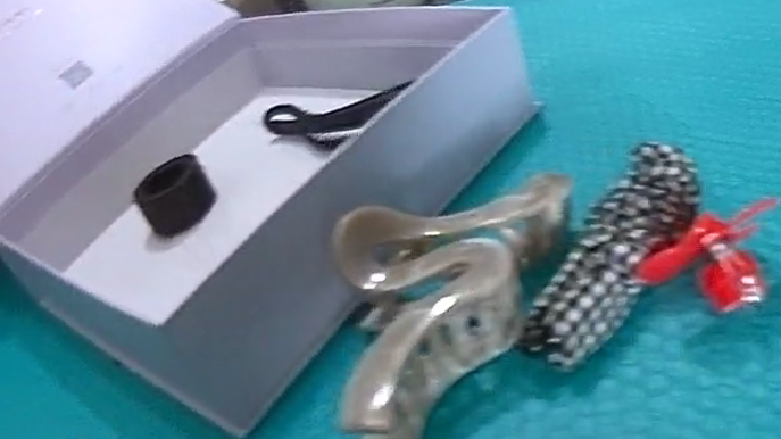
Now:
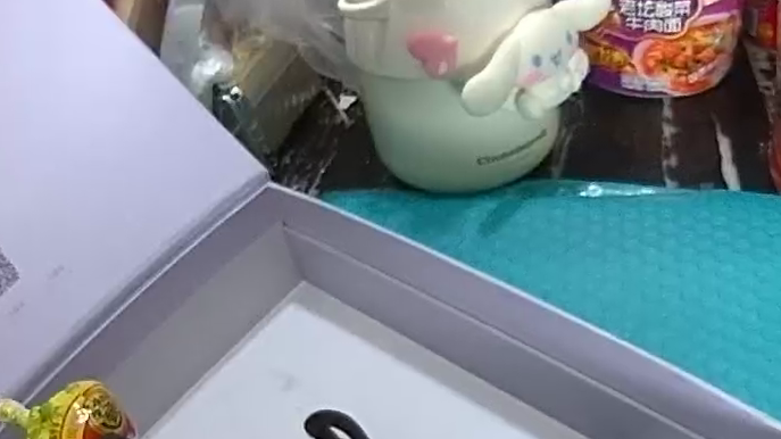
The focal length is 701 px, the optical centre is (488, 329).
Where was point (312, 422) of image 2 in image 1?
[268, 117]
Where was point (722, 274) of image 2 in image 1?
[516, 17]
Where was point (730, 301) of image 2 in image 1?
[519, 26]
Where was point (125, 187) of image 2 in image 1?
[156, 28]
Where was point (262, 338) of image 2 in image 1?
[242, 114]
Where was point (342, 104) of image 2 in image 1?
hidden
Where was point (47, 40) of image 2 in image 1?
out of view
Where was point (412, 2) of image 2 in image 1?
out of view
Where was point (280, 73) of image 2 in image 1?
out of view
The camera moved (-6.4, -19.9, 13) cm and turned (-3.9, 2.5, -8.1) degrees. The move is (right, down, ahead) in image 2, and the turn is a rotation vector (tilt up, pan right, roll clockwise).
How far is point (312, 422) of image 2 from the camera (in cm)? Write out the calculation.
Match in image 1: (268, 117)
Lens distortion: too large to triangulate
Estimated depth ≈ 23.5 cm
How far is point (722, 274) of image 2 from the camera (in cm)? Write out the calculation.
Match in image 1: (516, 17)
Lens distortion: too large to triangulate
Estimated depth ≈ 26.9 cm
